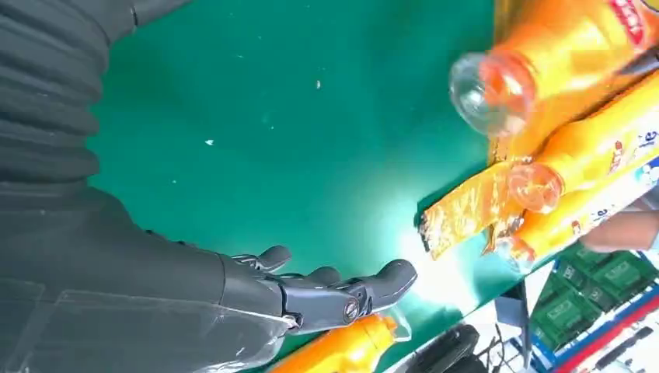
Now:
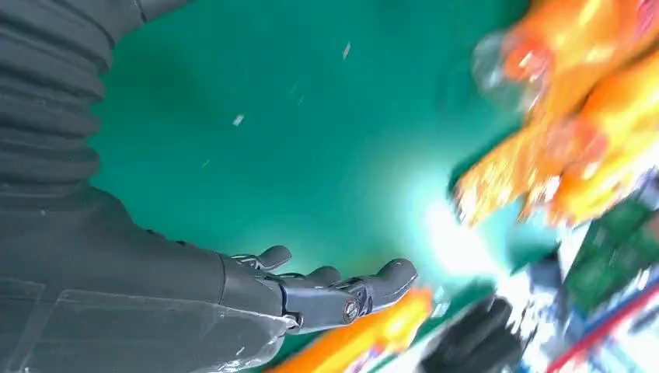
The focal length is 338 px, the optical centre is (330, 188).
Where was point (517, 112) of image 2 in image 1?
[484, 147]
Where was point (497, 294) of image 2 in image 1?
[465, 323]
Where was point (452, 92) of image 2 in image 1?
[419, 129]
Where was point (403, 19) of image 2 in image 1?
[372, 60]
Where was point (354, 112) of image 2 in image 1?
[323, 141]
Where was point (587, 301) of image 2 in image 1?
[554, 333]
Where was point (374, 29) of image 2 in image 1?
[344, 66]
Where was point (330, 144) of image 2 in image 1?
[298, 171]
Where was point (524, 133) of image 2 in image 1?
[490, 169]
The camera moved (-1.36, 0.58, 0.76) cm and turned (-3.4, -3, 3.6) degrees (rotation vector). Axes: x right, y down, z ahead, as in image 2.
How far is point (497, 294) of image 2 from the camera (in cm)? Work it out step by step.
In image 1: (465, 323)
Lens distortion: small
With the camera's turn undone = (465, 323) rotated by (3.4, 3, -3.6) degrees = (491, 294)
Parallax in x = 491 - 497 = -6 px, too small to triangulate
Depth ≈ 74.0 cm
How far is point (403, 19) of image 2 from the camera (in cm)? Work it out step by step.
In image 1: (372, 60)
Lens distortion: small
With the camera's turn undone = (372, 60) rotated by (3.4, 3, -3.6) degrees = (382, 32)
Parallax in x = 382 - 403 = -21 px
Pixels from centre = 382 - 330 = 52 px
Depth = (focal length · move right - pixels from centre · move ahead) / parallax = (338 · (-1.36) - 52 · 0.76) / (-21) = (-459.68 - 39.52) / (-21) = -499.2 / (-21) = 23.8 cm
